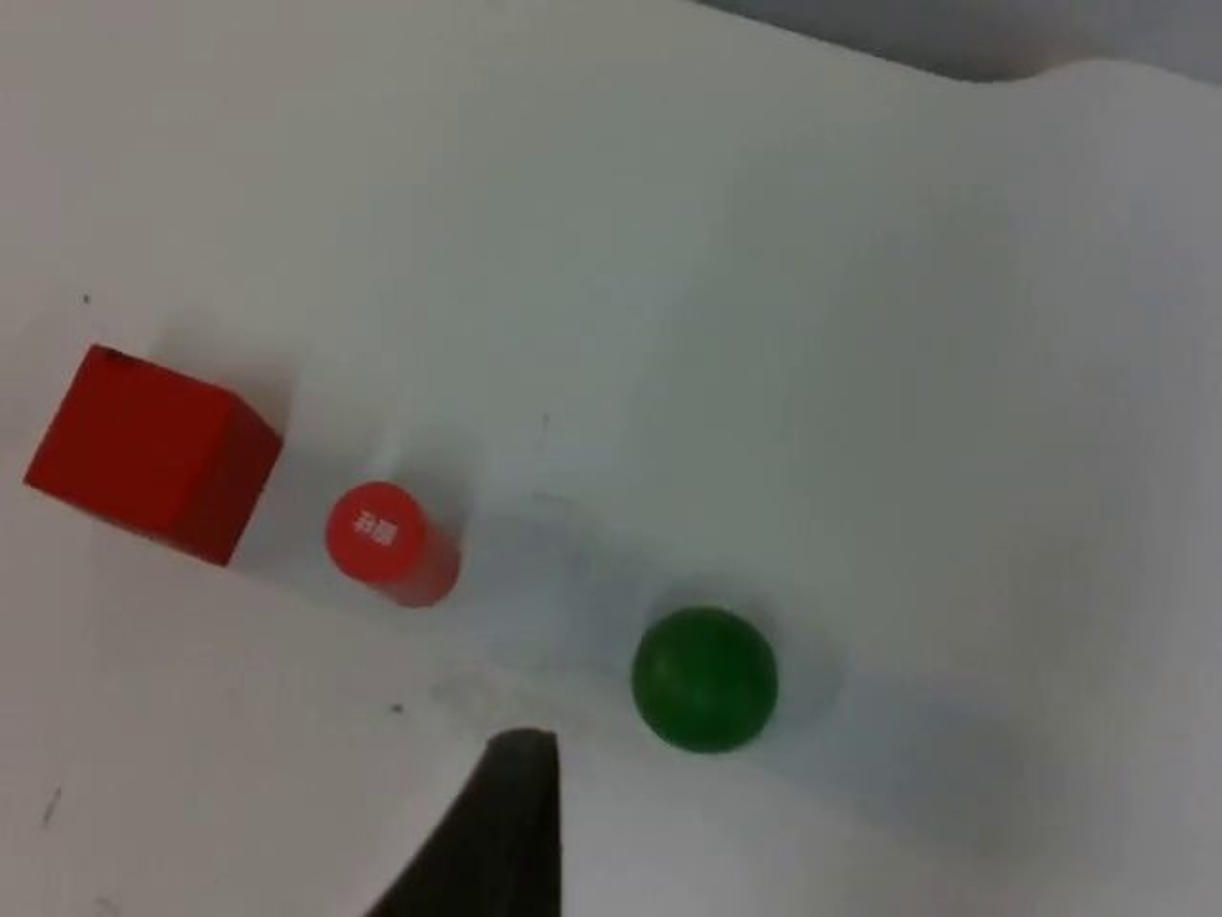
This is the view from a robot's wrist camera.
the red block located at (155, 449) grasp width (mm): 65
